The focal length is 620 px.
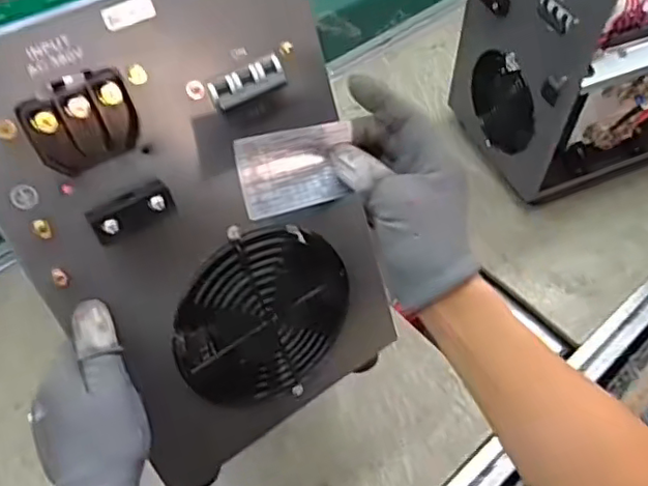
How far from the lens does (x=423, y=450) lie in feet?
2.355

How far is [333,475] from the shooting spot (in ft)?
2.315

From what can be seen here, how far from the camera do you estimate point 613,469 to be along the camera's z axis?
0.356 m

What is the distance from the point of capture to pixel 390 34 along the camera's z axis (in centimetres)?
120.2

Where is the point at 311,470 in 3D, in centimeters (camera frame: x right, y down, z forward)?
(-1.4, 25.7, 70.5)

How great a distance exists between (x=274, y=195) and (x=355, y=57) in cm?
80.3

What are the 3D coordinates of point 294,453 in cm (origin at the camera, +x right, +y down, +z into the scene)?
(-3.3, 24.0, 71.4)

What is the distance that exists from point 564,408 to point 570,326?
0.468m

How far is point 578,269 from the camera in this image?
86.8 centimetres

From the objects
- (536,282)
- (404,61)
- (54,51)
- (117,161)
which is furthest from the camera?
(404,61)

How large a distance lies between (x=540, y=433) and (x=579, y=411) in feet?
0.092

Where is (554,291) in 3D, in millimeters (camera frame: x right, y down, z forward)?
(319, 67, 843)

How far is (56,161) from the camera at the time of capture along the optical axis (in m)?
0.357

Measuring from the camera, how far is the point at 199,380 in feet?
1.516

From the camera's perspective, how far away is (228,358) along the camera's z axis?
18.33 inches

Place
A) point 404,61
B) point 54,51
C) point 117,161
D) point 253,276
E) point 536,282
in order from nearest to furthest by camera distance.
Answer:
point 54,51 < point 117,161 < point 253,276 < point 536,282 < point 404,61

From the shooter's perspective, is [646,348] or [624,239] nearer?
[646,348]

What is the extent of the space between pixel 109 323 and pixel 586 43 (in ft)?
1.895

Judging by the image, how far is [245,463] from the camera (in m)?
0.698

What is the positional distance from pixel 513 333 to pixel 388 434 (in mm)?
393

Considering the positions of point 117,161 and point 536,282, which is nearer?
point 117,161

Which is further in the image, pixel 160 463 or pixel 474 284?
pixel 160 463

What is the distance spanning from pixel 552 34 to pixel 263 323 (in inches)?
19.73
